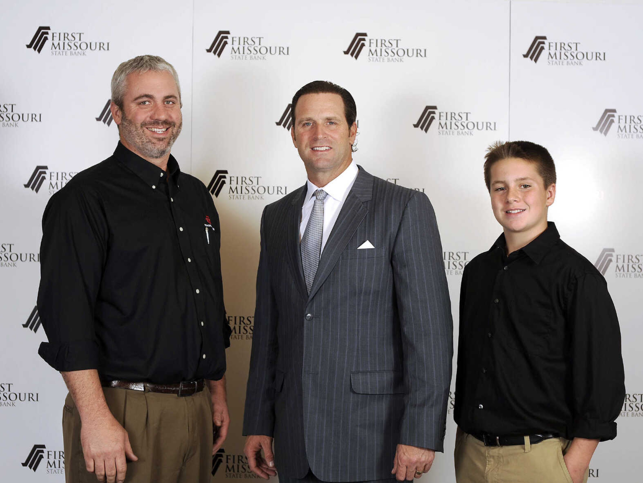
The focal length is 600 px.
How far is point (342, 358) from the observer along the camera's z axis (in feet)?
6.28

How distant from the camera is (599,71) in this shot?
3.31 metres

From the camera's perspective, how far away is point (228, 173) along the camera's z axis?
10.6ft

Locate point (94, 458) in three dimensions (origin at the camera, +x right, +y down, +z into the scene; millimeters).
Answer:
(-697, 665, 1826)

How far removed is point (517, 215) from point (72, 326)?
1.46 metres

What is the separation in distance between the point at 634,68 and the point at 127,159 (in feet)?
9.10

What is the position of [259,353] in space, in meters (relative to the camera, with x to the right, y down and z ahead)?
(-0.23, 0.41, 2.21)

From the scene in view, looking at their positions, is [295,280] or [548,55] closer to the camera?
[295,280]

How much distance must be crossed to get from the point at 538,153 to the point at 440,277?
541 millimetres

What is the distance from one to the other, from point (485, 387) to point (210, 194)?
1.90m

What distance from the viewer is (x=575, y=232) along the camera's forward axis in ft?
10.9

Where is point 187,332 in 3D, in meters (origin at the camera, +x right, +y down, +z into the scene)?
(-0.47, 0.32, 2.07)

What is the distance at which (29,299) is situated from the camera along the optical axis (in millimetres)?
3205

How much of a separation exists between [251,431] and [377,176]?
5.51ft

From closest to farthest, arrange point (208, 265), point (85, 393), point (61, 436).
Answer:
point (85, 393), point (208, 265), point (61, 436)

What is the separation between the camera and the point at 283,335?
6.84 feet

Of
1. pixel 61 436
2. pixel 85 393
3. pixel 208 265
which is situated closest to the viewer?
pixel 85 393

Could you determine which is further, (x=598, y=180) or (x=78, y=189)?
(x=598, y=180)

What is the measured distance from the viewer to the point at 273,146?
3.25 meters

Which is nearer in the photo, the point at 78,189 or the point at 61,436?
the point at 78,189

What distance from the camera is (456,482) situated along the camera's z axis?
205 centimetres

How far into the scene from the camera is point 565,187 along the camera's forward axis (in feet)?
10.9

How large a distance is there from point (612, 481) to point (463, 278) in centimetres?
189
